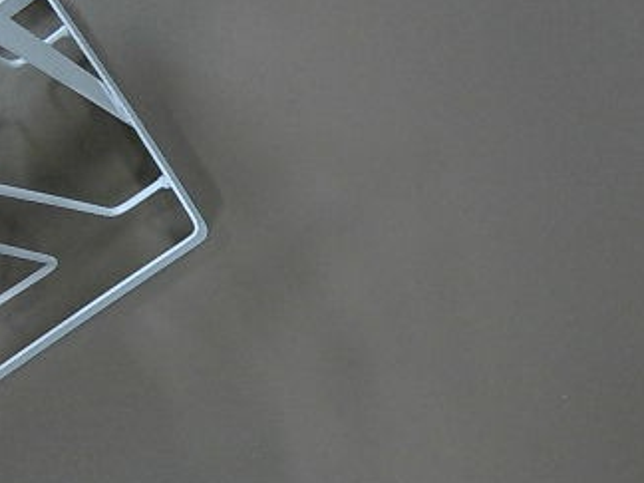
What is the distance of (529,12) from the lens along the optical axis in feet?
1.23

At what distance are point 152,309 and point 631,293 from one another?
194 millimetres

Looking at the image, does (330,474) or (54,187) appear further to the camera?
(54,187)

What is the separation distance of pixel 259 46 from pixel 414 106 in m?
0.07

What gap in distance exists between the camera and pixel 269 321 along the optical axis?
0.38m

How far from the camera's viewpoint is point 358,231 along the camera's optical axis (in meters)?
0.38

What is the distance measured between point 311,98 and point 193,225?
7.2 centimetres

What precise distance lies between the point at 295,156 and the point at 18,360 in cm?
14.3

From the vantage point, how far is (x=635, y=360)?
14.08 inches

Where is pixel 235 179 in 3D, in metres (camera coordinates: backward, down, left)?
(-0.388, -0.026, 0.036)

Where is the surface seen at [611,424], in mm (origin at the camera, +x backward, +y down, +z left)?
(-357, 71, -113)

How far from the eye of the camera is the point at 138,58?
399 mm

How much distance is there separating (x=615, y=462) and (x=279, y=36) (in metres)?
0.22

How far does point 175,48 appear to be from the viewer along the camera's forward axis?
1.301ft

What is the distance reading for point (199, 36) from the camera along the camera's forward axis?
396mm

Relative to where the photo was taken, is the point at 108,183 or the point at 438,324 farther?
the point at 108,183

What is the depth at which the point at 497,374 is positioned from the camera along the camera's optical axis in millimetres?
365

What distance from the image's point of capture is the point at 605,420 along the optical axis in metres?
0.36

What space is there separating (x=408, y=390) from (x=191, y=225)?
11.2cm

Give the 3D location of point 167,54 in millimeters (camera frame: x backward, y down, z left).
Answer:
(-397, -79, 65)

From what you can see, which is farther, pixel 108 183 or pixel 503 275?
pixel 108 183
